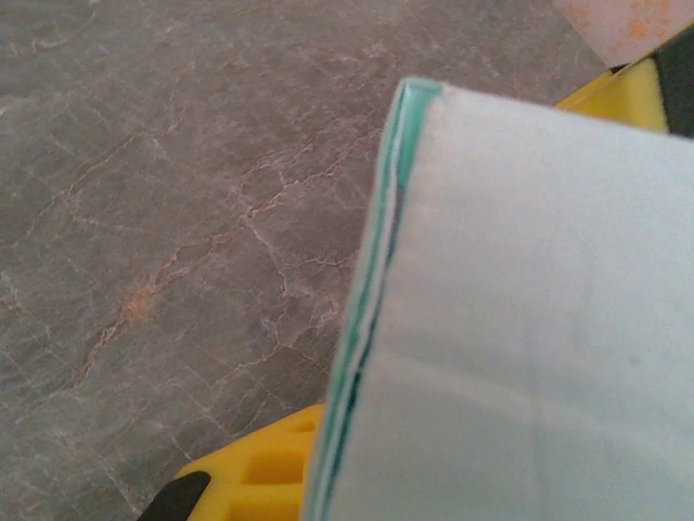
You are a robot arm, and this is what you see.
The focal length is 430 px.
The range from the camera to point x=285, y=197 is 221 millimetres.
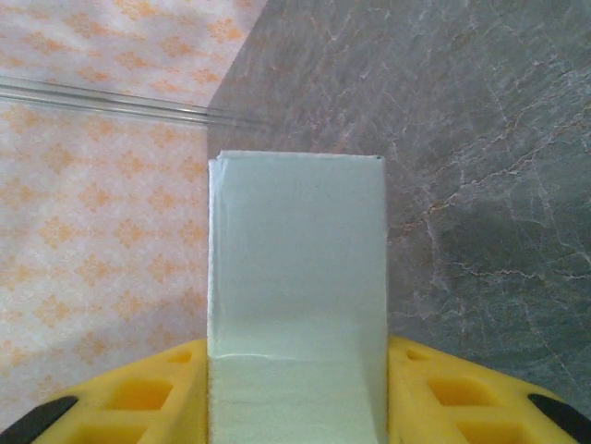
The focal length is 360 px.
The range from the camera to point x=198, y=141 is 808 millimetres.
